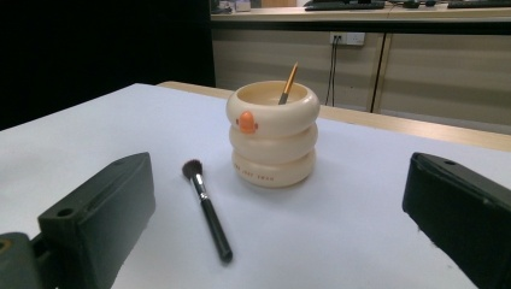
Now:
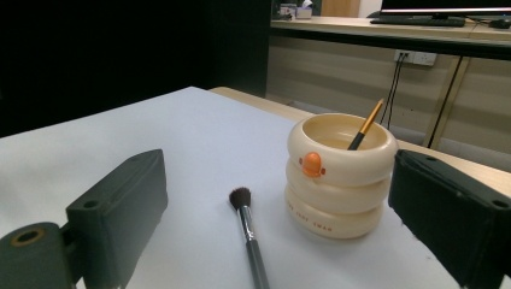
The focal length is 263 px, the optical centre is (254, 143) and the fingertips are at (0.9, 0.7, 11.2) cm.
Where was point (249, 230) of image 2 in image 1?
[202, 192]
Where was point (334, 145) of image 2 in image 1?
[264, 103]
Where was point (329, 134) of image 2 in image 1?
[264, 101]
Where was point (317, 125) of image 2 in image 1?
[252, 94]
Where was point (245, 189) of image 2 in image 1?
[195, 161]
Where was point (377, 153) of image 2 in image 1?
[301, 105]
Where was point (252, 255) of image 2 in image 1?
[207, 211]
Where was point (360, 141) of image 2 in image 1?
[286, 99]
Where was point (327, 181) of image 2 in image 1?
[261, 135]
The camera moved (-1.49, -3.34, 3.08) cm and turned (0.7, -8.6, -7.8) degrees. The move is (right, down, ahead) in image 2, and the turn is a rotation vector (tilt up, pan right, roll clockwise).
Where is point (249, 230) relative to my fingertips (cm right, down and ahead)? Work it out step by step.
Same point in image 1: (202, 192)
Lens distortion: small
Without the rotation = (202, 192) rotated by (-0.7, 8.6, 7.8) degrees = (236, 190)
Parallax in y = 190 − 230 = -40 px
Pixels from centre = 190 − 143 = 47 px
Depth = (focal length × move down − pixels from centre × move ahead) / parallax = (263 × (-3.34) − 47 × 3.08) / (-40) = (-878.42 − 144.76) / (-40) = -1023.18 / (-40) = 25.6 cm
Right of the camera = (x − centre x) × depth / focal length = (249 − 254) × 25.6 / 263 = -0.5 cm
Down from the camera = (y − centre y) × depth / focal length = (230 − 143) × 25.6 / 263 = 8.5 cm
Offset = (right, down, depth) − fingertips = (-0.5, 8.5, 25.6) − (0.9, 0.7, 11.2) = (-1.4, 7.8, 14.4) cm
If I closed now, would that point be between the fingertips? no
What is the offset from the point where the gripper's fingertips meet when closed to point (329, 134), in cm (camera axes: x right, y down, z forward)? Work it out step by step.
Same point in image 1: (264, 101)
Lens distortion: small
Without the rotation = (264, 101) rotated by (-0.7, 8.6, 7.8) degrees = (309, 108)
Parallax in y = 108 − 134 = -26 px
Pixels from centre = 108 − 143 = -35 px
Depth = (focal length × move down − pixels from centre × move ahead) / parallax = (263 × (-3.34) − (-35) × 3.08) / (-26) = (-878.42 − (-107.8)) / (-26) = -770.62 / (-26) = 29.6 cm
Right of the camera = (x − centre x) × depth / focal length = (329 − 254) × 29.6 / 263 = 8.4 cm
Down from the camera = (y − centre y) × depth / focal length = (134 − 143) × 29.6 / 263 = -1.0 cm
Offset = (right, down, depth) − fingertips = (8.4, -1.0, 29.6) − (0.9, 0.7, 11.2) = (7.5, -1.7, 18.4) cm
If I closed now, would that point be between the fingertips? no
